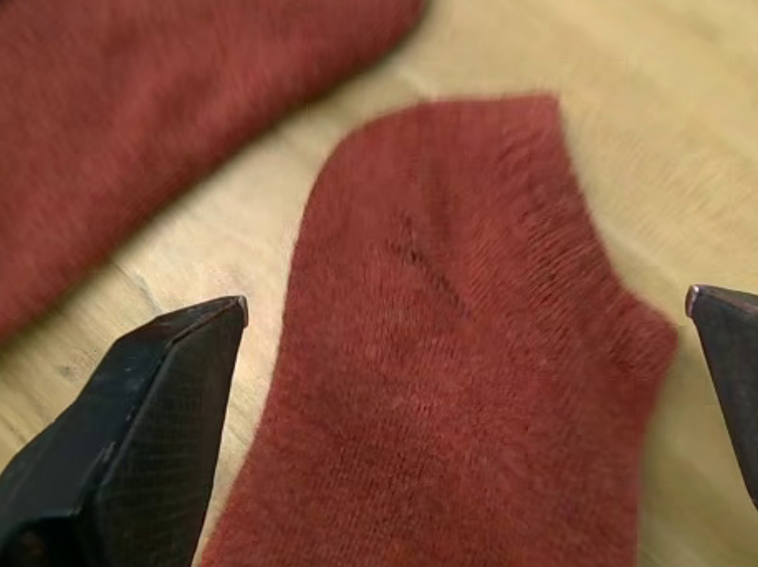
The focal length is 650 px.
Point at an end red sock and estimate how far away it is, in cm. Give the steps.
Location: (429, 394)
Edges: (279, 353), (648, 422)
Apparent size = √((648 − 279)² + (422 − 353)²) = 375 px
True size ≈ 7.4 cm
Depth = focal length × true size ÷ apparent size = 650 × 7.4 ÷ 375 = 12.8 cm
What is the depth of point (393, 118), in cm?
16.2
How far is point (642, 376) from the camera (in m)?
0.13
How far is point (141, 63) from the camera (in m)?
0.17
